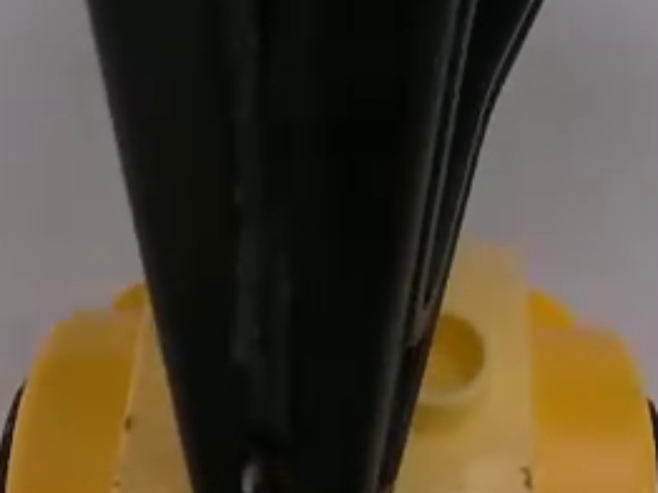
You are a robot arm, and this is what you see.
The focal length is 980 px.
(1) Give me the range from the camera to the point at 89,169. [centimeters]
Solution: It's roughly 14.5 centimeters from the lens.
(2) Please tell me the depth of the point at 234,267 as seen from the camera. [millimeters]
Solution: Looks like 53 millimeters.
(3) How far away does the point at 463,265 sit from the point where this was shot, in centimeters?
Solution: Close to 8.1 centimeters.
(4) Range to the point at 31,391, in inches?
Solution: I'd estimate 3.3 inches.
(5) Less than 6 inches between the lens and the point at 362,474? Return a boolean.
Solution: true
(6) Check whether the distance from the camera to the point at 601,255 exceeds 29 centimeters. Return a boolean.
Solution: false
